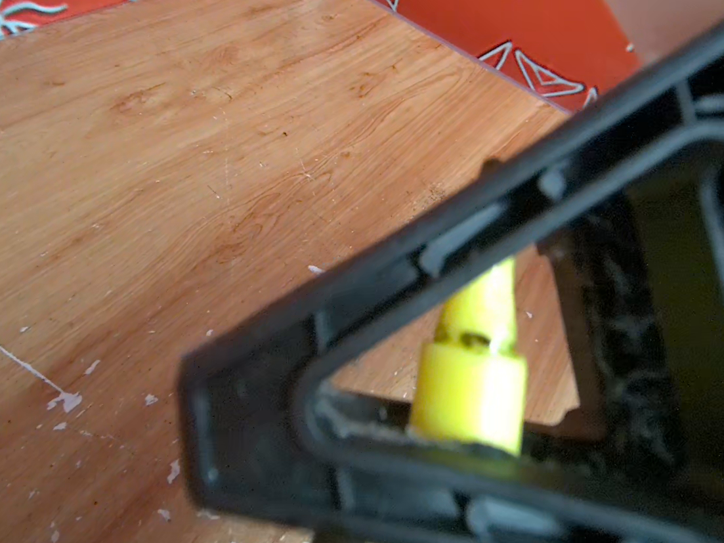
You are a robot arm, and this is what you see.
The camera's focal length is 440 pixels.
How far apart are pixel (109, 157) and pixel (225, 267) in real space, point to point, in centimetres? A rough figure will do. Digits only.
15

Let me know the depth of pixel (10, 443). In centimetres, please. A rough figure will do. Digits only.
27

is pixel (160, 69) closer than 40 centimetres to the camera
no

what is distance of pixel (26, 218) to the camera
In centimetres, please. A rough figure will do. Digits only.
35

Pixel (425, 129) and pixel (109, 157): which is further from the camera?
pixel (425, 129)

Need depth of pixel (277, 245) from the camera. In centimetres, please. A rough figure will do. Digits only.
37

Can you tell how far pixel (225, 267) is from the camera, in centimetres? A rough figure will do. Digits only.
35

